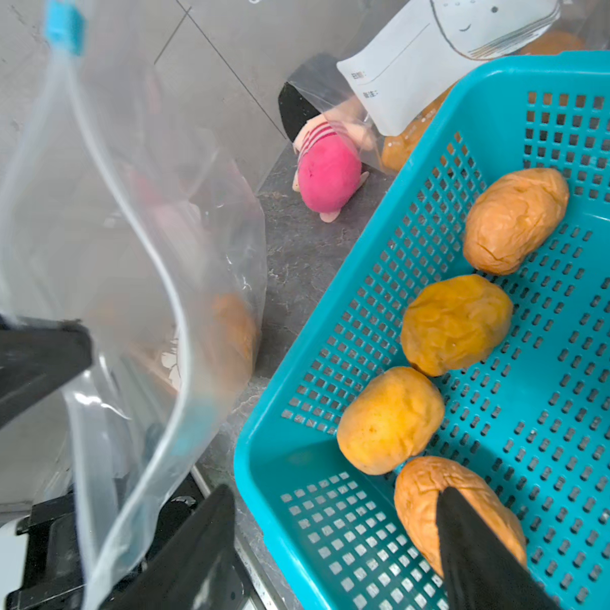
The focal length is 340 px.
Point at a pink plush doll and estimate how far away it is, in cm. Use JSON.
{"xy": [328, 174], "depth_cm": 38.1}
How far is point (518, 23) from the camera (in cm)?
21.4
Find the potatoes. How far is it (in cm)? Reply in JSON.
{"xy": [455, 323], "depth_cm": 24.9}
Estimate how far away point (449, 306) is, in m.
0.255
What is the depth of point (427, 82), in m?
0.249
